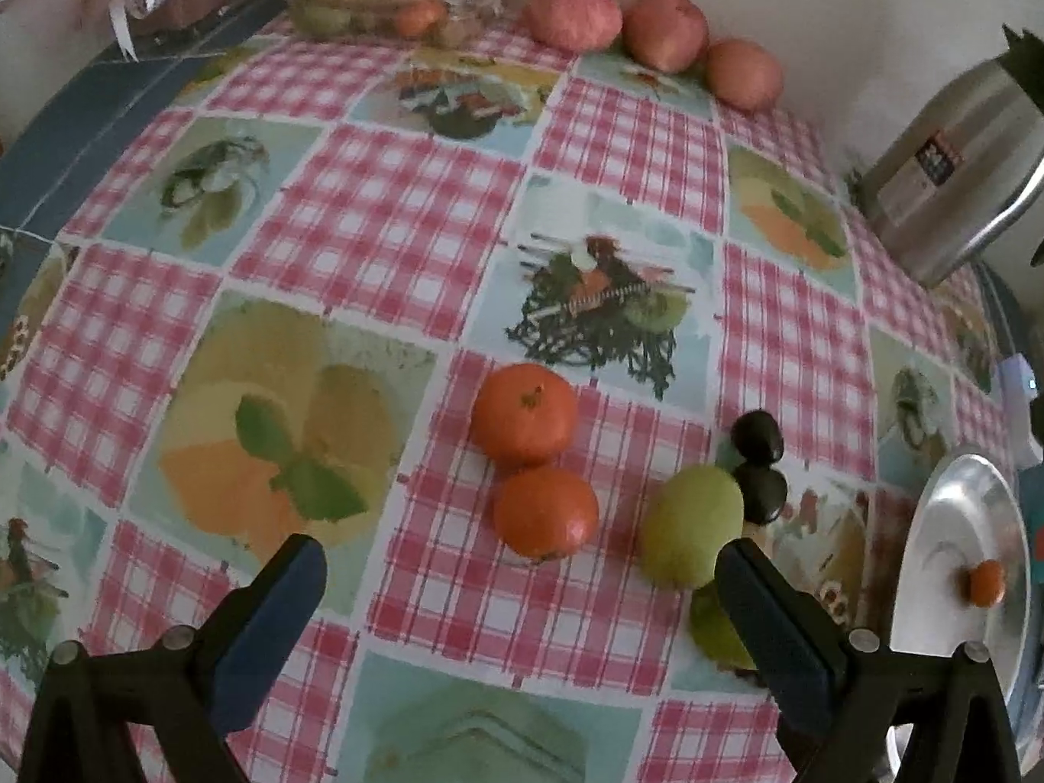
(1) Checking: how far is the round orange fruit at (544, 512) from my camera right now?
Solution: Roughly 15.4 centimeters from the viewpoint.
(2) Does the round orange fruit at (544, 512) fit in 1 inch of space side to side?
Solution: No
